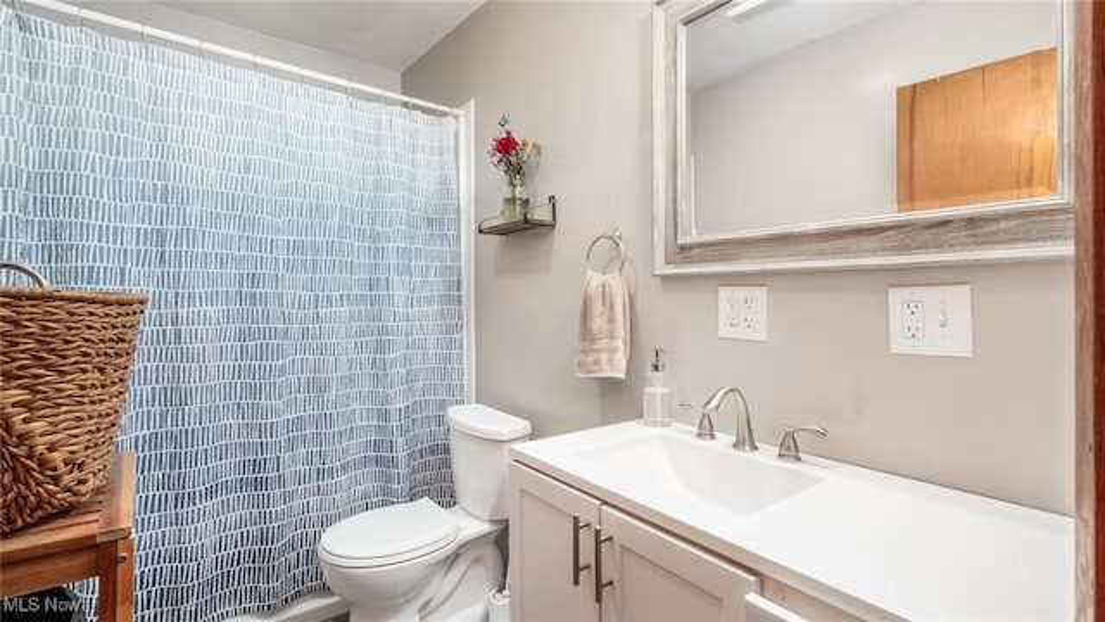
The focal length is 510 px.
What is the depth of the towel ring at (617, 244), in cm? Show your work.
Opposite edges: (615, 229), (615, 271)
True span ≈ 12.9 cm
Apparent span = 271 − 229 = 42 px
Depth = focal length × true span ÷ apparent span = 510 × 12.9 ÷ 42 = 156.6 cm
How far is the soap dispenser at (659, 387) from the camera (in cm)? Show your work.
Opposite edges: (657, 347), (657, 425)
True span ≈ 21.1 cm
Apparent span = 425 − 347 = 78 px
Depth = focal length × true span ÷ apparent span = 510 × 21.1 ÷ 78 = 138.0 cm
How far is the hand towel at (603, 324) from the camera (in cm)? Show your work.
Opposite edges: (608, 272), (601, 378)
True span ≈ 30.5 cm
Apparent span = √((608 − 601)² + (378 − 272)²) = 106 px
Depth = focal length × true span ÷ apparent span = 510 × 30.5 ÷ 106 = 146.7 cm
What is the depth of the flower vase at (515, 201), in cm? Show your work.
Opposite edges: (516, 175), (513, 221)
True span ≈ 16.8 cm
Apparent span = √((516 − 513)² + (221 − 175)²) = 46 px
Depth = focal length × true span ÷ apparent span = 510 × 16.8 ÷ 46 = 186.3 cm
